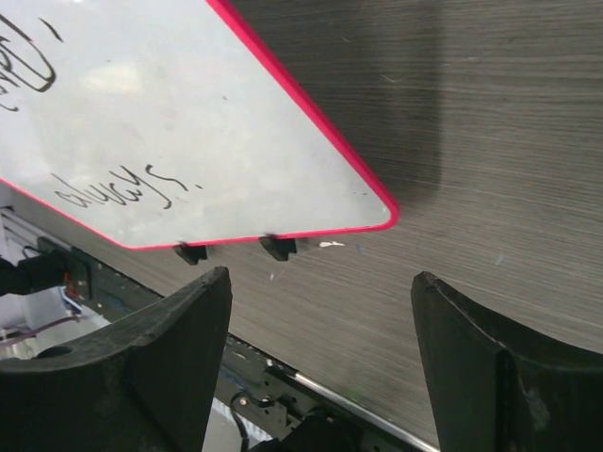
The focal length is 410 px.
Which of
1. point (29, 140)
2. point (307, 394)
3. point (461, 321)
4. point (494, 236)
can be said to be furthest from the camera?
point (307, 394)

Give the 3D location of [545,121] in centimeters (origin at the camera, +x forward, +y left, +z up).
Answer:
(23.3, -14.5, 6.3)

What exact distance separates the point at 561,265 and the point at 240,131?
0.213m

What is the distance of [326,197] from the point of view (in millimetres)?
267

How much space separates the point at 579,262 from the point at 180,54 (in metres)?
0.254

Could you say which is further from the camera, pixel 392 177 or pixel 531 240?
pixel 392 177

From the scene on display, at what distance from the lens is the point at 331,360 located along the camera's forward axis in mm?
395

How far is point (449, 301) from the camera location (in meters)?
0.106

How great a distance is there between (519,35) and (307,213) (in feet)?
0.568

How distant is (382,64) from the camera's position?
0.291m

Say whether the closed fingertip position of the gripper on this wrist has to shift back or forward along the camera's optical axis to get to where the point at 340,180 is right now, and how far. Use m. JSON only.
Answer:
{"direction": "forward", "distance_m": 0.097}

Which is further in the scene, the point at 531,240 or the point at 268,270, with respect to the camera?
the point at 268,270

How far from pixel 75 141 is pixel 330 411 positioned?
32.7cm

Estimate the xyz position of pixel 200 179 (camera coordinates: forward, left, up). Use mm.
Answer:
(307, 74, 34)

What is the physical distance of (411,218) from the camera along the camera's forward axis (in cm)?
30.4

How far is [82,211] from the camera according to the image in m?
0.473

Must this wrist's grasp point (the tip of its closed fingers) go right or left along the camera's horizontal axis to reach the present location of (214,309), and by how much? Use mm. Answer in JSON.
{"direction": "left", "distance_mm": 35}

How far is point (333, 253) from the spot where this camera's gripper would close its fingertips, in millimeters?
215

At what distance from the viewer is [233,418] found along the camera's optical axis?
531 millimetres

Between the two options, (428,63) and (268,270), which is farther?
(268,270)

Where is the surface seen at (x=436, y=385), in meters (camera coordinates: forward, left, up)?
(0.114, -0.039, -0.046)

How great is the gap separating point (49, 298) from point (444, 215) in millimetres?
874

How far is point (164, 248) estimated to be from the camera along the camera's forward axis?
0.492 metres

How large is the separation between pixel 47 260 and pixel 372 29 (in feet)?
2.285

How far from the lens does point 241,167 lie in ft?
0.885

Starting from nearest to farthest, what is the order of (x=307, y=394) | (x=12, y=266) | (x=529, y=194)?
(x=529, y=194) → (x=307, y=394) → (x=12, y=266)

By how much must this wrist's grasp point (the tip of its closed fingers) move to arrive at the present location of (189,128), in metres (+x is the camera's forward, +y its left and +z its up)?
(0.103, 0.074, 0.079)
